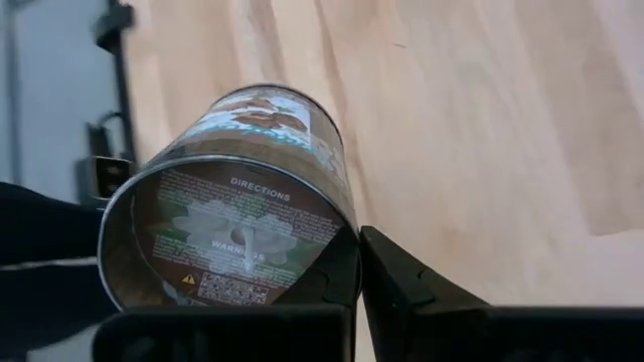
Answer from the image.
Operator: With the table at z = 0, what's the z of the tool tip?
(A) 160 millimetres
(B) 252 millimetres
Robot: A
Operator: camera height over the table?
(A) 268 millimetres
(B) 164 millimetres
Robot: A
